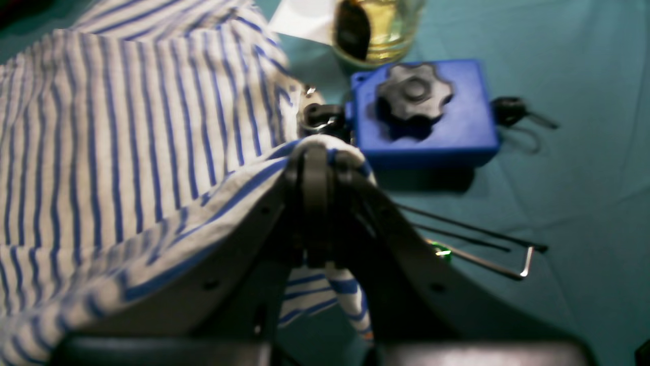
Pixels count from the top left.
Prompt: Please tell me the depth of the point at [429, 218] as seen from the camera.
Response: Close to 25.8 cm.

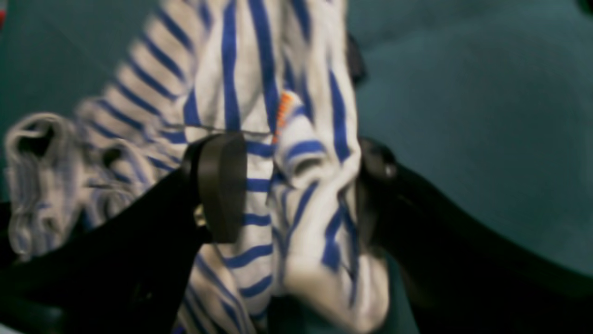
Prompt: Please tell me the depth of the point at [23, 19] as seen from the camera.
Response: Close to 29.4 cm.

